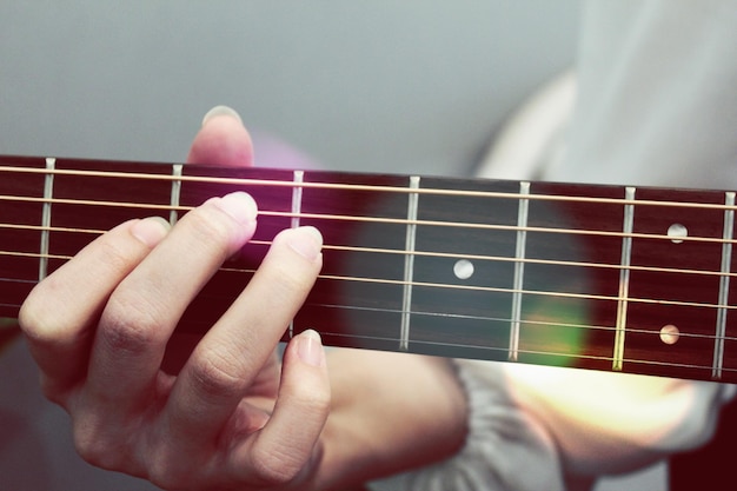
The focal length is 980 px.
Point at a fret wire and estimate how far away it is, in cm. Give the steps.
Location: (723, 291)
Opposite edges: (716, 378), (732, 192)
Apparent size = sqrt((732 - 716)^2 + (378 - 192)^2) = 187 px
True size: about 4.9 cm
Depth = focal length * true size / apparent size = 980 * 4.9 / 187 = 25.7 cm
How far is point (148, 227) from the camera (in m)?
0.260
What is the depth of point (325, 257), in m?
0.263
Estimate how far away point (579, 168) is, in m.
0.375
